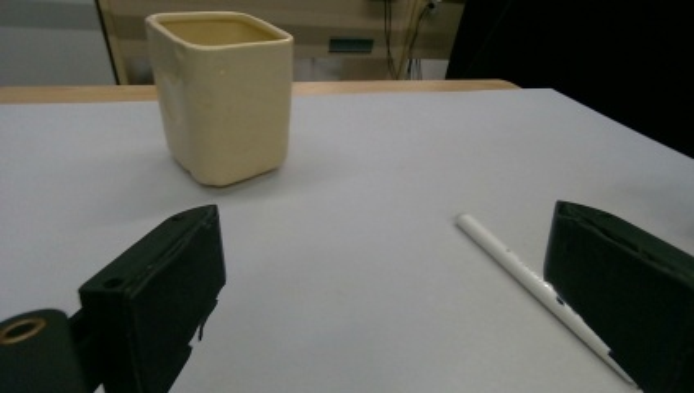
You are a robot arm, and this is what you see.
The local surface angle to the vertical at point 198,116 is 1 deg.
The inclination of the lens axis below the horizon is 37 deg.
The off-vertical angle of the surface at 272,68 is 0 deg.
